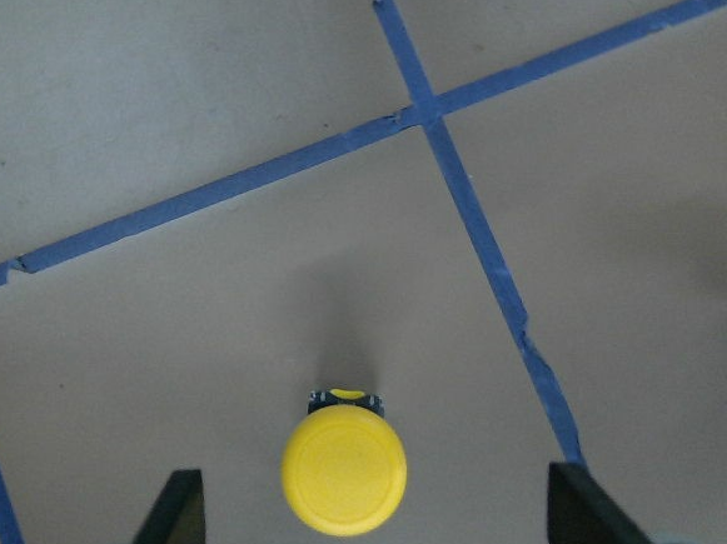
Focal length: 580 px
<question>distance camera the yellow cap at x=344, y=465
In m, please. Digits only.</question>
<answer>0.180</answer>
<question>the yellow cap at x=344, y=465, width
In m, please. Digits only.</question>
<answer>0.039</answer>
